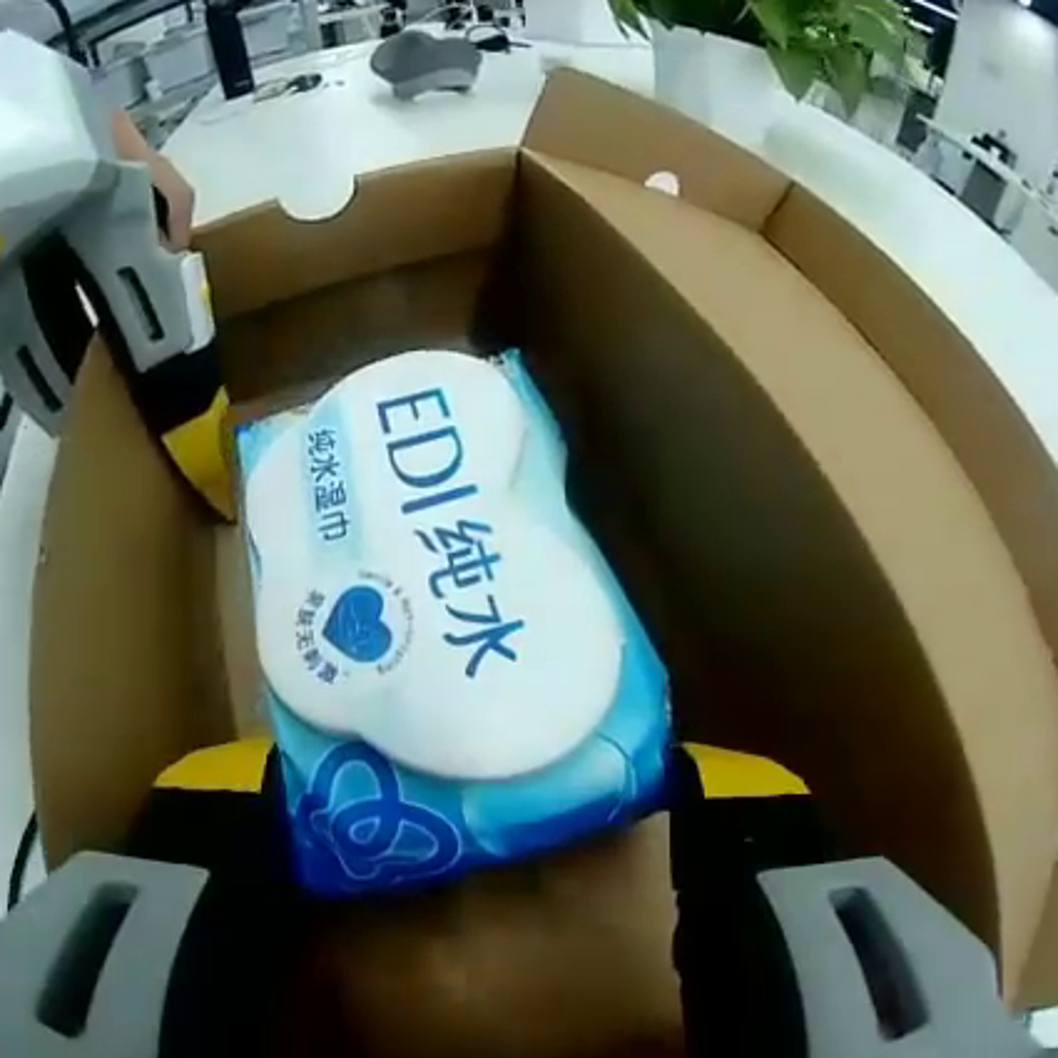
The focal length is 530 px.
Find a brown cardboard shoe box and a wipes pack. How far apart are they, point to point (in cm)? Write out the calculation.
Brown cardboard shoe box: pixel (850, 543), depth ≈ 7.6 cm
Wipes pack: pixel (461, 668), depth ≈ 9.6 cm
Difference across the image ≈ 7.3 cm
Depth difference = 9.6 − 7.6 = 2.0 cm
Total distance = √(difference across the image² + depth difference²) = √(7.3² + 2.0²) = 7.6 cm
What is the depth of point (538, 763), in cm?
8.8
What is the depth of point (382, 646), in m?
0.10
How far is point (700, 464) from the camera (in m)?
0.12
